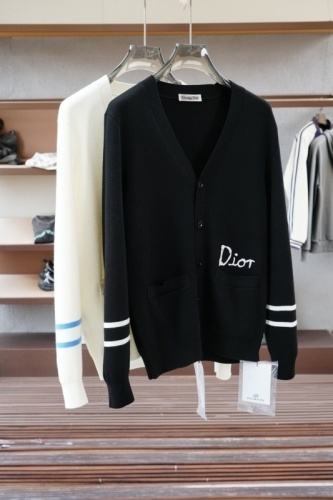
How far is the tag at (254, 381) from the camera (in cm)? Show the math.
Opposite edges: (256, 362), (256, 404)
True size: about 10.5 cm
Size in the image = 404 - 362 = 42 px
Focal length: about 580 px
Depth = focal length * true size / size in the image = 580 * 10.5 / 42 = 145.0 cm
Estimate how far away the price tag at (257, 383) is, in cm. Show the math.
Opposite edges: (255, 362), (255, 404)
True size: about 10.5 cm
Size in the image = 404 - 362 = 42 px
Depth = focal length * true size / size in the image = 580 * 10.5 / 42 = 145.0 cm
